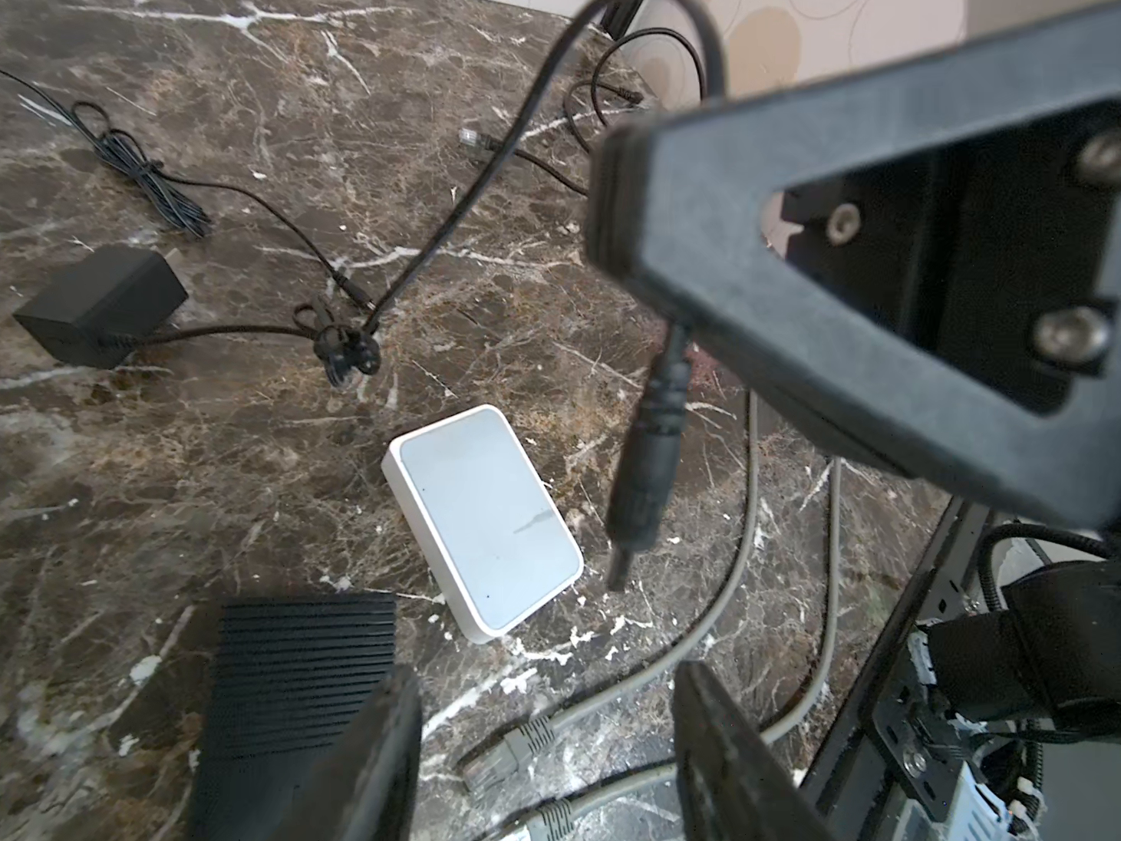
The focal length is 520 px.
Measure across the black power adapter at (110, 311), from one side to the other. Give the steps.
Physical size ≈ 4.9 cm
Opposite edges: (69, 264), (138, 343)
Size in the image = sqrt((138 - 69)^2 + (343 - 264)^2) = 105 px
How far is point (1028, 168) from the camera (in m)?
0.072
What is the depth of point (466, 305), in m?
0.357
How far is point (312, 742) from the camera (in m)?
0.188
